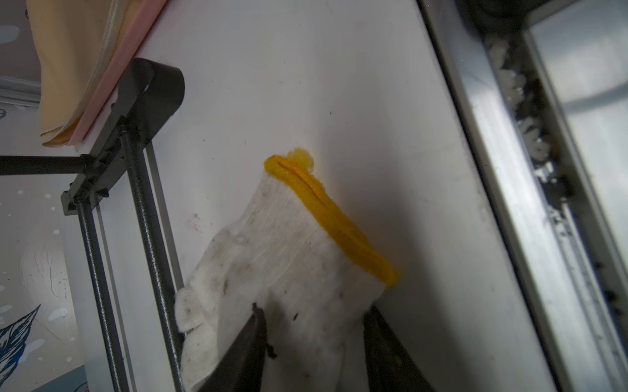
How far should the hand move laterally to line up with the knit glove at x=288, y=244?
Left by 0.4in.
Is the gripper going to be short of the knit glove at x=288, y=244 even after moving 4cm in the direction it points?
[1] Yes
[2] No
[2]
